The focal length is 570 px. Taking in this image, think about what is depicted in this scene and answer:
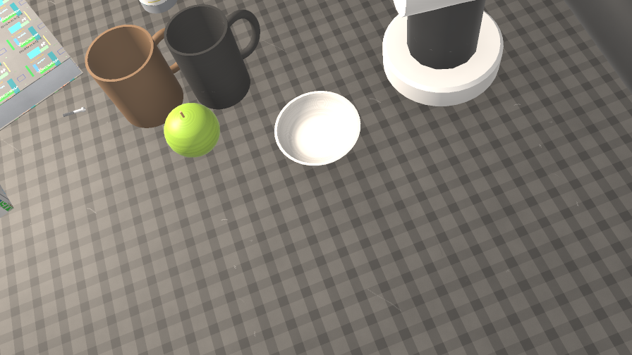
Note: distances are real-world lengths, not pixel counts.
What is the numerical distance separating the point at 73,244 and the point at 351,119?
13.43 inches

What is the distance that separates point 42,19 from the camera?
0.795m

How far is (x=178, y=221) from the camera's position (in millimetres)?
626

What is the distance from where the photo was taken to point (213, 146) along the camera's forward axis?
2.101 feet

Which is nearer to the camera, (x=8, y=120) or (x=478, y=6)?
(x=478, y=6)

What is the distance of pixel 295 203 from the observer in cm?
61.7

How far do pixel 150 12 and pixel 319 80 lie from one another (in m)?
0.268

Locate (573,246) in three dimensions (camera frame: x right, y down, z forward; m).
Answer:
(0.254, 0.068, 0.556)

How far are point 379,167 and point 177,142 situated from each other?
8.78 inches

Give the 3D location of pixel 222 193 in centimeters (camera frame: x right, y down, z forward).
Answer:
(-10.5, 1.8, 63.5)

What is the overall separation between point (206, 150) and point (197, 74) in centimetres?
8.4

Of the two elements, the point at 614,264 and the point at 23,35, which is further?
the point at 23,35

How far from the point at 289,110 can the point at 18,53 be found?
369 mm

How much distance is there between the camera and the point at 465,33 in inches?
22.81

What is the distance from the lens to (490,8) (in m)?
0.699

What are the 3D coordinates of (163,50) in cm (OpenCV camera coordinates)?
(-20.0, -16.7, 74.0)

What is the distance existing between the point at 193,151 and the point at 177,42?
0.128 meters

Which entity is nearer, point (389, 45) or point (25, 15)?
point (389, 45)

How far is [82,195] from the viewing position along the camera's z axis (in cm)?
65.8

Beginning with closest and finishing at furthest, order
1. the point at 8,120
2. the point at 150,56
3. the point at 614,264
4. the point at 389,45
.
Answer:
1. the point at 614,264
2. the point at 150,56
3. the point at 389,45
4. the point at 8,120

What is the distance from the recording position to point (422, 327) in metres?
0.542

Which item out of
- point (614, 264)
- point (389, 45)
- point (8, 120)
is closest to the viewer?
point (614, 264)

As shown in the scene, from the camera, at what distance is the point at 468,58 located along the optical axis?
2.045 ft
